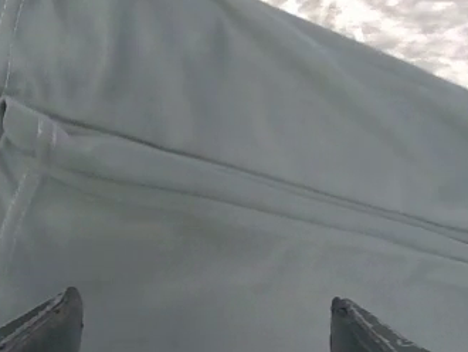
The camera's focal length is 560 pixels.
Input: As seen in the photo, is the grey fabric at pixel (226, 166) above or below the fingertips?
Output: In the photo, the grey fabric at pixel (226, 166) is above the fingertips.
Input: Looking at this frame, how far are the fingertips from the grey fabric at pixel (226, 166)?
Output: Looks like 15.4 cm.
